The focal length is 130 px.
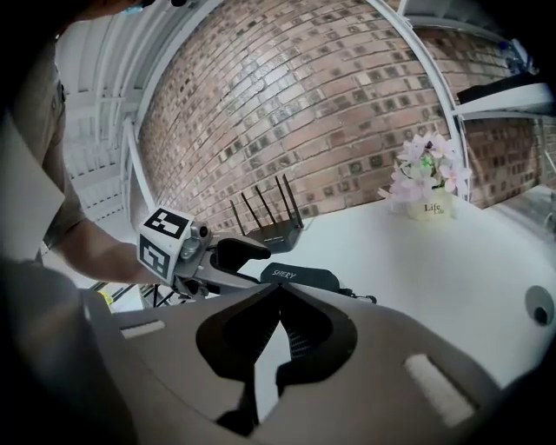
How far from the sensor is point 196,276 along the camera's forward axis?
13.9 cm

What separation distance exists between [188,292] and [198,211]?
95.8 cm

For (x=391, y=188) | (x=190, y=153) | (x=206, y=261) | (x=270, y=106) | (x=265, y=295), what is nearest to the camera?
(x=265, y=295)

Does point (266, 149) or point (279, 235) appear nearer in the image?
point (279, 235)

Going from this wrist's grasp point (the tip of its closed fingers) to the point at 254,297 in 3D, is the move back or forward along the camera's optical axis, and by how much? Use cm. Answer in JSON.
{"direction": "back", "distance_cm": 2.5}

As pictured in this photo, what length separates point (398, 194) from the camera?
0.241m

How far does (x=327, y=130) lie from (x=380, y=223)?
359 mm

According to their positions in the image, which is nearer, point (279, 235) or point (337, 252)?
point (337, 252)

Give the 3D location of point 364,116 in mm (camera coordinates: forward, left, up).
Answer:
(326, -285, 356)

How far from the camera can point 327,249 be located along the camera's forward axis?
0.316 m

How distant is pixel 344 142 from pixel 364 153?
0.261 ft

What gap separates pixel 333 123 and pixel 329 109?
2.09 inches

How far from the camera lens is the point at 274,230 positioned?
0.472 m

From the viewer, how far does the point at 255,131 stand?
50.3cm

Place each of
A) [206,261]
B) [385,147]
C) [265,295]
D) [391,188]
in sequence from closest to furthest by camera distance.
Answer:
[265,295] → [206,261] → [391,188] → [385,147]

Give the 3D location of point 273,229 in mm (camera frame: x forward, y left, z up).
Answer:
(480, 26, -33)

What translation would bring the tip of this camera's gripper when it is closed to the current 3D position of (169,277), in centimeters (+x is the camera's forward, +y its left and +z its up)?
(2.3, 13.3, -1.9)

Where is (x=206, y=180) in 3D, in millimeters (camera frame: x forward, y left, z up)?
(749, 471, 259)

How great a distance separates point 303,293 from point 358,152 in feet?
1.625

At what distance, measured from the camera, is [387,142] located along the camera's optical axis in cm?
33.2

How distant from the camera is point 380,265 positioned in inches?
7.77

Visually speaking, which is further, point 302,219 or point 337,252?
point 302,219

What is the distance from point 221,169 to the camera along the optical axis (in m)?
0.664

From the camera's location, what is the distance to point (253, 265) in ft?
1.278

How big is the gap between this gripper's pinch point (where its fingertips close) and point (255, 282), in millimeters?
64

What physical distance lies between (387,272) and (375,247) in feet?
0.253

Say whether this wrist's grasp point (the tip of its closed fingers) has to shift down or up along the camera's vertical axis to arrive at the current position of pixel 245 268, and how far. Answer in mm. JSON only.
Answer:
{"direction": "down", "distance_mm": 96}
